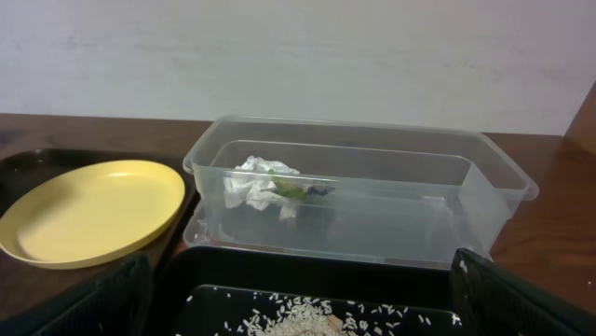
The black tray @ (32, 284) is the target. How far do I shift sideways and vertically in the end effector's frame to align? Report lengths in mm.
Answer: left: 240 mm / down: 139 mm
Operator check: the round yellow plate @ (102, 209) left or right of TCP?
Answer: left
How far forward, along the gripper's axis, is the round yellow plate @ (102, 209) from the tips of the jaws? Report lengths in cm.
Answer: 23.5 cm
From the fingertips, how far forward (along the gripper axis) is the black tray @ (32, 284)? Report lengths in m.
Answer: 0.130 m
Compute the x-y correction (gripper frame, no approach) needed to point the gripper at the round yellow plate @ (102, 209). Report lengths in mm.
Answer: left: 235 mm / down: 127 mm
